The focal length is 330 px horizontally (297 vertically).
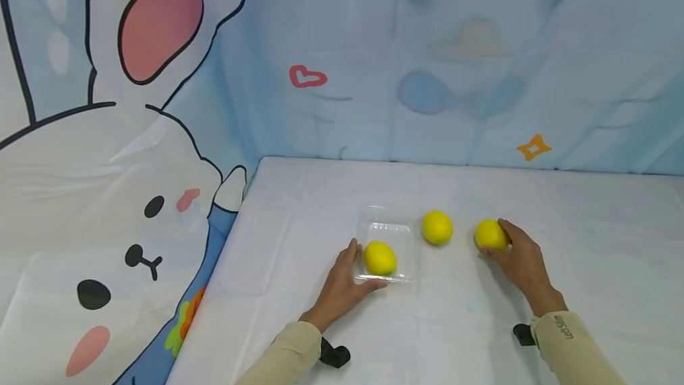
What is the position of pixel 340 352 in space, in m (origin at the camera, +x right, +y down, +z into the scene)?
(-0.003, 0.267, 0.499)

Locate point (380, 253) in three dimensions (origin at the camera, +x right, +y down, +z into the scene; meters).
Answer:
(0.072, 0.125, 0.617)

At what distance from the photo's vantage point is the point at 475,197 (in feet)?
2.385

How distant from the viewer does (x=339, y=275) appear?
0.542m

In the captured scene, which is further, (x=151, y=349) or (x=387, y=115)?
(x=387, y=115)

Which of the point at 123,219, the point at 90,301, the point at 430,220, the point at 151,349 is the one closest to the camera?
the point at 90,301

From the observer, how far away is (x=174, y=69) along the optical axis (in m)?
0.478

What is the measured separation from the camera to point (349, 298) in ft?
1.760

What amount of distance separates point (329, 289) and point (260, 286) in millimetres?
166

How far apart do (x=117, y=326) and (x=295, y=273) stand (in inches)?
11.80

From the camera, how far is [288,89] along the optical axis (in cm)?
64.6

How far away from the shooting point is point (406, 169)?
0.819 metres

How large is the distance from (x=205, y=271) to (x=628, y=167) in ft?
3.058

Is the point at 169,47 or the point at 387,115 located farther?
the point at 387,115

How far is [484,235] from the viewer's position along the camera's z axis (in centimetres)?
63.0

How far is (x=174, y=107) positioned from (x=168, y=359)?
444 mm

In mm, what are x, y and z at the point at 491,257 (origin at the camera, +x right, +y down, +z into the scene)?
(271, 130, 602)

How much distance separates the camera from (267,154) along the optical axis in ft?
2.835

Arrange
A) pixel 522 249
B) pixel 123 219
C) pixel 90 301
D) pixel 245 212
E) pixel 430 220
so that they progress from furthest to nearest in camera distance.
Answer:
pixel 245 212 → pixel 430 220 → pixel 522 249 → pixel 123 219 → pixel 90 301

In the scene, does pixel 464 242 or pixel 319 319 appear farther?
pixel 464 242

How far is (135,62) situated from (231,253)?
0.418 m

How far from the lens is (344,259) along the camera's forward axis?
571mm

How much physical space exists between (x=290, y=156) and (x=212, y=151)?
280 millimetres
